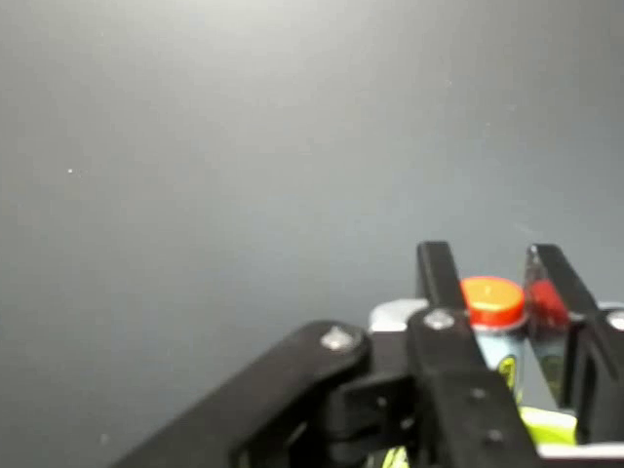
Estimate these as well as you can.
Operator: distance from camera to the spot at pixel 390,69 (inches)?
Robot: about 14.0 inches
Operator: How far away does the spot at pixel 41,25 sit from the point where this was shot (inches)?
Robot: about 14.1 inches
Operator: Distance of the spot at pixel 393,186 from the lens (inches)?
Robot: about 13.6 inches
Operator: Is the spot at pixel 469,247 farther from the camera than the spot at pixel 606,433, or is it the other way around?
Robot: the spot at pixel 469,247
